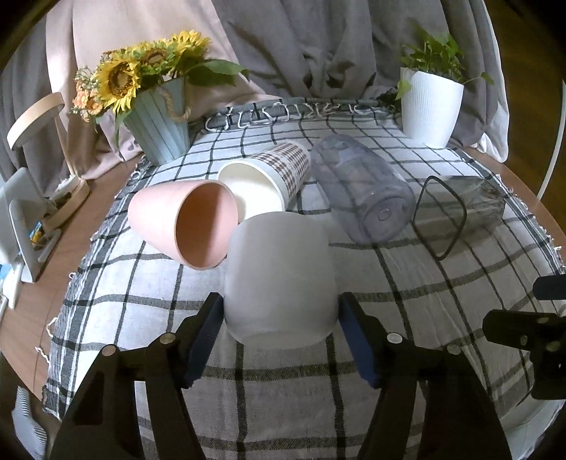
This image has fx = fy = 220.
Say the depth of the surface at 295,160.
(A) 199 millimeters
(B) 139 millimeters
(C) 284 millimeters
(A)
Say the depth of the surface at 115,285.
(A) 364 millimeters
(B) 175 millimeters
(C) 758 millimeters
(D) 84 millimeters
(B)
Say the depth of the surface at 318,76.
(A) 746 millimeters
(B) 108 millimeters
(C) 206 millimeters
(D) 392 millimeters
(D)
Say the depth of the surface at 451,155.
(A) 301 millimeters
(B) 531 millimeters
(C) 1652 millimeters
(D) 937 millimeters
(A)
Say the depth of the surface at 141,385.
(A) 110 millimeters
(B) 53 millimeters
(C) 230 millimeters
(A)
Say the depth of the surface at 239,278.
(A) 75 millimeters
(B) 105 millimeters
(B)
